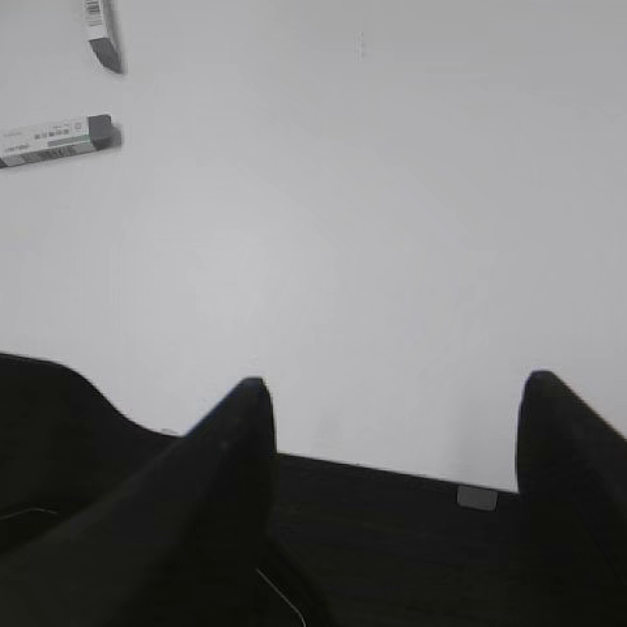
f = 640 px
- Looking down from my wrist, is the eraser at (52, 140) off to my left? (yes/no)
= yes
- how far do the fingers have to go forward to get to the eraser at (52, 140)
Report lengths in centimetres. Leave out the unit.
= 23.8
